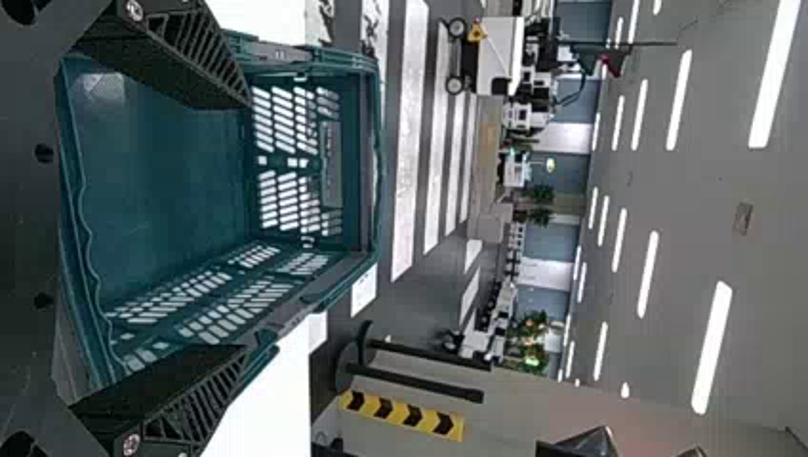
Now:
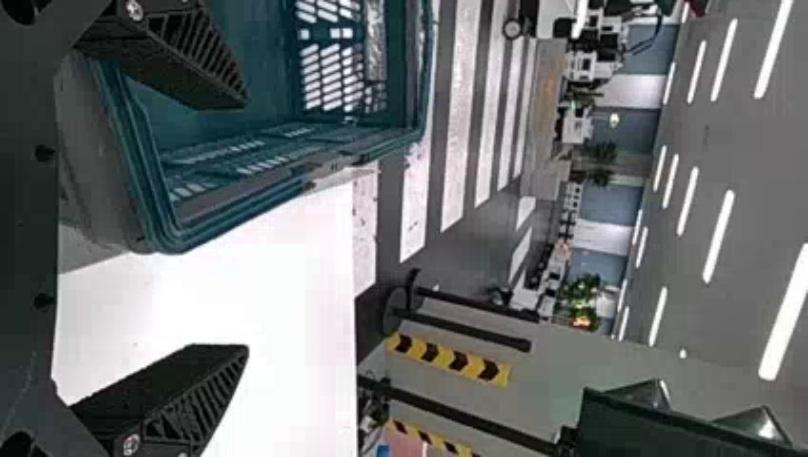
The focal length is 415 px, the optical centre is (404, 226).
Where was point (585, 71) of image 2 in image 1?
[522, 120]
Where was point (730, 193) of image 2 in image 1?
[655, 234]
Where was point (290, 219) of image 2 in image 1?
hidden
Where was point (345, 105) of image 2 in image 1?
[302, 227]
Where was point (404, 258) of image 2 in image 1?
[356, 311]
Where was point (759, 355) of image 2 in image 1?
[690, 389]
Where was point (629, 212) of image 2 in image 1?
[569, 249]
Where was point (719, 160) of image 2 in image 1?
[643, 203]
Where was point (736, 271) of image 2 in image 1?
[665, 306]
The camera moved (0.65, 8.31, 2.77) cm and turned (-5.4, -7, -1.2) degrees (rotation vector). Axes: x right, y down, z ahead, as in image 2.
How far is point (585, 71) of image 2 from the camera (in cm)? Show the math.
Match in image 1: (522, 120)
Lens distortion: small
Corrected for the turn = (522, 120) rotated by (5.4, 7, 1.2) degrees = (586, 75)
Parallax in y = 75 - 71 = 4 px, too small to triangulate
Estimated depth ≈ 808.5 cm
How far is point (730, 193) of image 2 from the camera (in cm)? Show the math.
Match in image 1: (655, 234)
Lens distortion: small
Corrected for the turn = (655, 234) rotated by (5.4, 7, 1.2) degrees = (731, 200)
Parallax in y = 200 - 193 = 7 px, too small to triangulate
Estimated depth ≈ 522.0 cm
